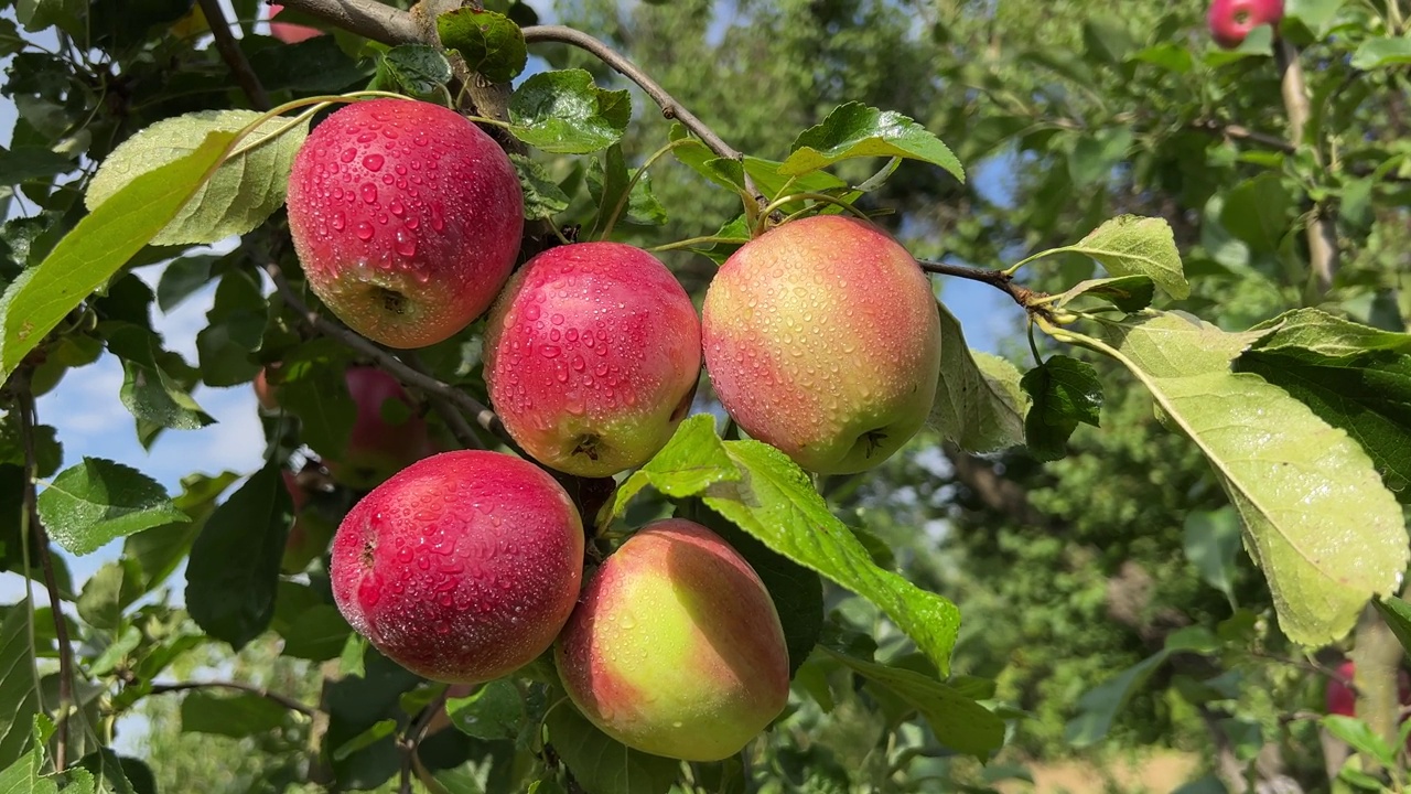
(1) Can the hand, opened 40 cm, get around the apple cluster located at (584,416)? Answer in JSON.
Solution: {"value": true}
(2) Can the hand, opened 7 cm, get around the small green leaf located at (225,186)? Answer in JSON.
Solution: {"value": true}
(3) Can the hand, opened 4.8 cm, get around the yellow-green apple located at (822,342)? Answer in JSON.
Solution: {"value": false}
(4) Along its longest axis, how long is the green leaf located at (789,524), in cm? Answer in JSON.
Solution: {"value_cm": 8.9}
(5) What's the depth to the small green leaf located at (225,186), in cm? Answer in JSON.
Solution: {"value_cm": 42.6}
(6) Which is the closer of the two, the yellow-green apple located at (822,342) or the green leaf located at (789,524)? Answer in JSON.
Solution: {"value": "green leaf"}
